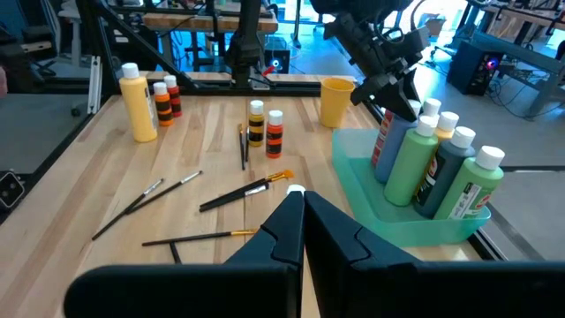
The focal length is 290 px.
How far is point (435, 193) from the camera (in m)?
0.45
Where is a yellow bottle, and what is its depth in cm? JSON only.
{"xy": [134, 87], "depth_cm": 54.9}
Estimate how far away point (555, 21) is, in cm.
231.9
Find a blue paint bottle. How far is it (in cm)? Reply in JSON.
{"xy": [395, 124], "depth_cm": 48.5}
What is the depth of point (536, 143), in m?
2.32
